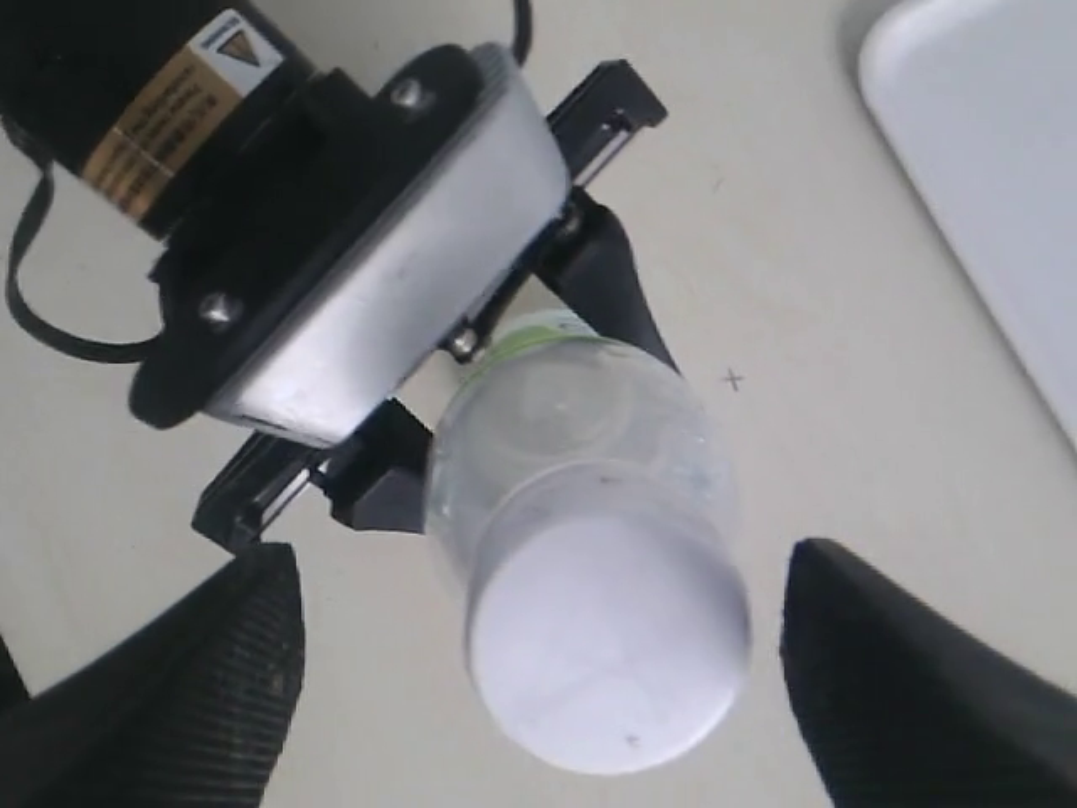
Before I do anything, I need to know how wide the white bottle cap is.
4.0 cm.

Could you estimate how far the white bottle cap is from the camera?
11.7 cm.

